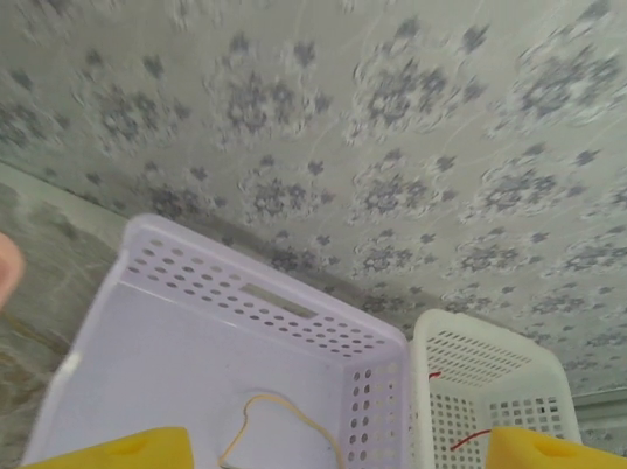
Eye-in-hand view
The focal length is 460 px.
1. To tow the lilac perforated plastic basket at pixel column 193, row 329 further from the centre of the photo, which side of it should the rope be tied to, left or right?
Left
2. Which way must the camera pan, left or right, for the lilac perforated plastic basket at pixel column 193, row 329 to leave the frame without ever passing the middle?
Right
